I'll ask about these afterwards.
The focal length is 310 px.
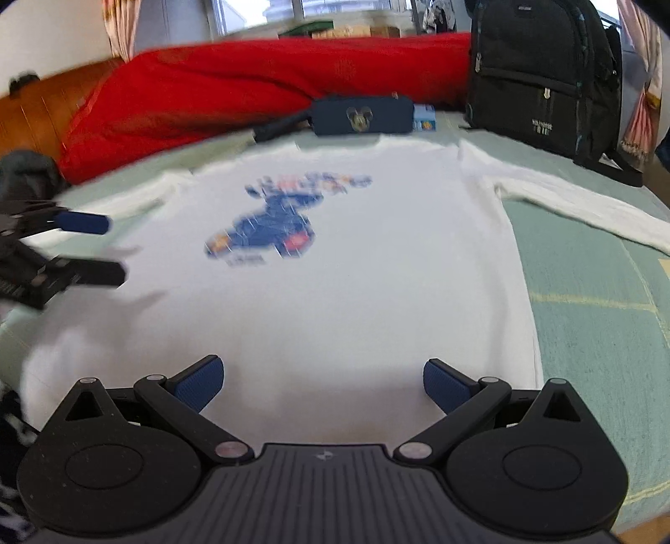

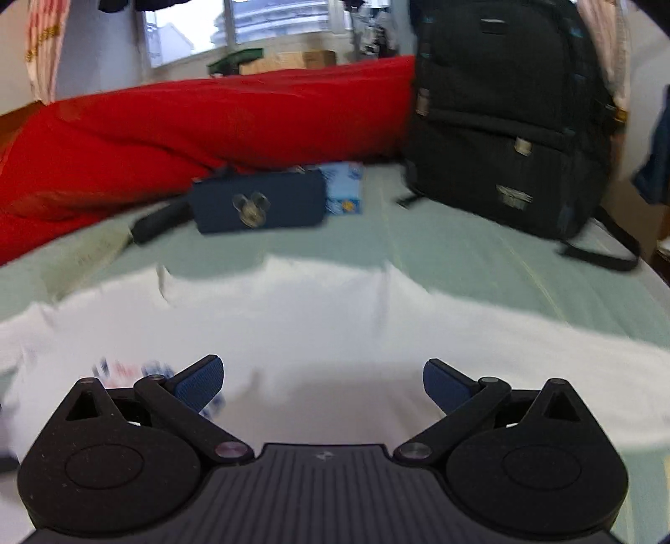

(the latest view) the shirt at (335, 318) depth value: 247 millimeters.
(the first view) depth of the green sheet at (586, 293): 175 millimeters.
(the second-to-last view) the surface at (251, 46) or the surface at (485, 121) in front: The surface at (485, 121).
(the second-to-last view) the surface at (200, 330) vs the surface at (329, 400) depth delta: 47 millimeters.
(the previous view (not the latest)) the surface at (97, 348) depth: 195 millimeters.
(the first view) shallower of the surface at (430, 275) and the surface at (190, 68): The surface at (430, 275).
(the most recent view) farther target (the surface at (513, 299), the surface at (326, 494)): The surface at (513, 299).
